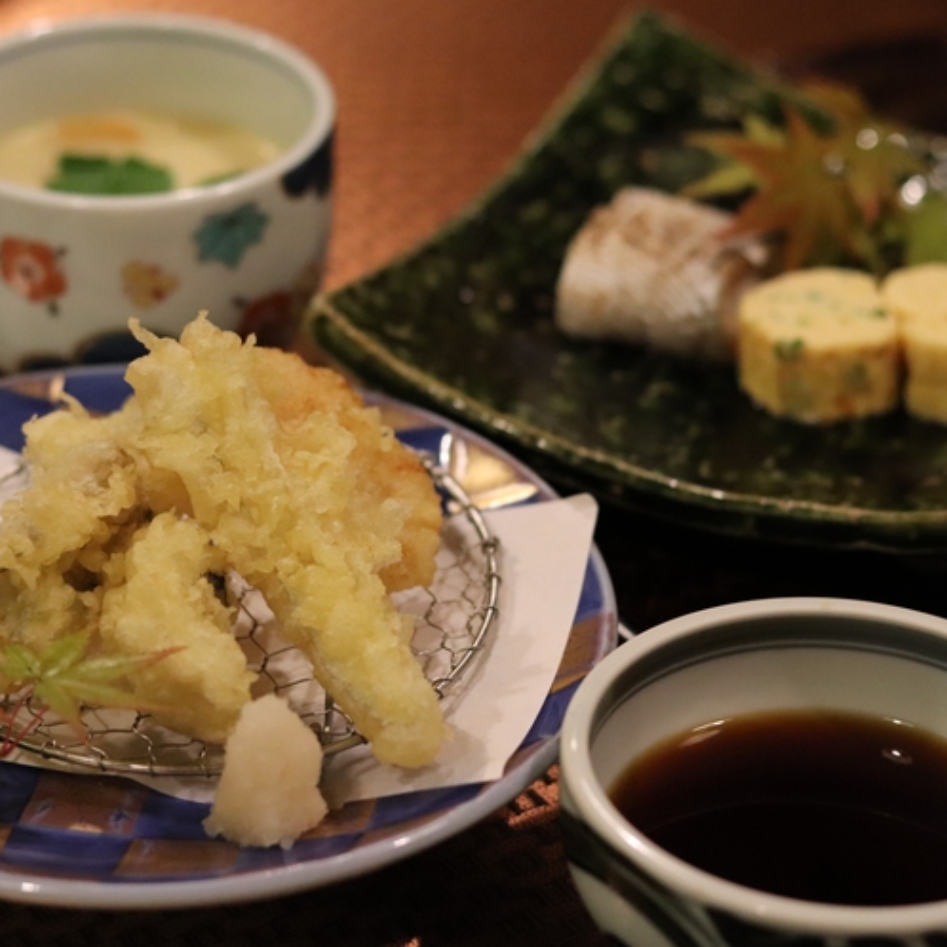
The true length of the green vegetable in custard @ column 109, row 175, not its pixel size, is one inch.
Looking at the maple leaf garnish @ column 828, row 185 and the chawanmushi bowl @ column 124, row 242, the camera sits closer to the chawanmushi bowl.
Between the green vegetable in custard @ column 109, row 175 and the wire mesh strainer, the nearer to the camera turns out to be the wire mesh strainer.
